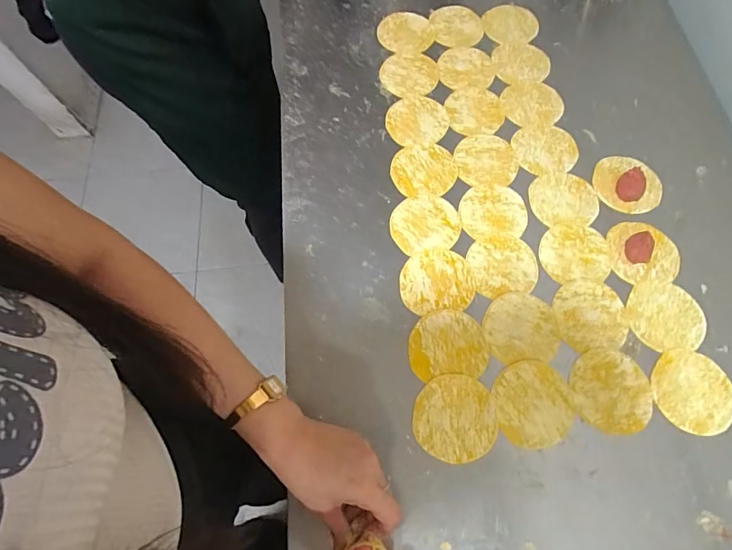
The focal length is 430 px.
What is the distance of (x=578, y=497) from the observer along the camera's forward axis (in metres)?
0.40

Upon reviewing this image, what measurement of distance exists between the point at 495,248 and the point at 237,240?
3.221 ft

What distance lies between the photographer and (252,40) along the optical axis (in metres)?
0.70

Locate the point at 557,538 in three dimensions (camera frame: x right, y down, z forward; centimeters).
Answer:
(17.7, 24.2, 39.2)

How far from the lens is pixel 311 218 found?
0.53 m

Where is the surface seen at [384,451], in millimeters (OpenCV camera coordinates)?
(20, 175, 435)

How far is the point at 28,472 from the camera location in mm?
157

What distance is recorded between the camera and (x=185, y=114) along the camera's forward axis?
68.1 cm

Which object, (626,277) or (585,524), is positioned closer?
(585,524)

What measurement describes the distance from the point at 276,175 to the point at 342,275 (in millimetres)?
342

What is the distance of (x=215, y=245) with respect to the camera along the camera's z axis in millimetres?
1311

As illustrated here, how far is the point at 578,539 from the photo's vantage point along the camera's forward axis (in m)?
0.39

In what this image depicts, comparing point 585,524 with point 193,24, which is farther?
point 193,24

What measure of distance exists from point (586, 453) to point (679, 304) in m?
0.20

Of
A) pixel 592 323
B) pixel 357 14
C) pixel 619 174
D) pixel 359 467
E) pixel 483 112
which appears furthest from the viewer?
pixel 357 14

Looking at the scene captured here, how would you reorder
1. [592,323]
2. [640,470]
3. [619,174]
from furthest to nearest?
[619,174]
[592,323]
[640,470]

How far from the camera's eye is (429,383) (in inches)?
17.64

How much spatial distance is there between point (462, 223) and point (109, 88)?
575 mm

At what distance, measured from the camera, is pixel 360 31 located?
0.64 meters

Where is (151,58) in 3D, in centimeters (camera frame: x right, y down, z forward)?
(-28.8, -29.4, 60.0)

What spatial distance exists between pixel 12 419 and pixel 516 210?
1.598ft

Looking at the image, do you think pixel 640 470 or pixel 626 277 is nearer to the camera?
pixel 640 470

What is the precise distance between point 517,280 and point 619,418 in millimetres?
172
